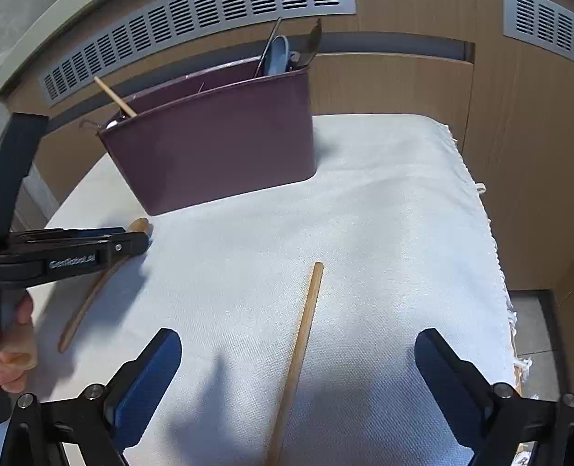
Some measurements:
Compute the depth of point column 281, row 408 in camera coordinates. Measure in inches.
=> ~5.0 inches
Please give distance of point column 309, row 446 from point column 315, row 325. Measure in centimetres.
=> ~7.0 centimetres
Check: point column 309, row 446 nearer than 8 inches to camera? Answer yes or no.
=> yes
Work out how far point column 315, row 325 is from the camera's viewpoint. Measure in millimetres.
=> ~157 millimetres
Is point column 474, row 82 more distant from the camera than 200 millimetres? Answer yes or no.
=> yes
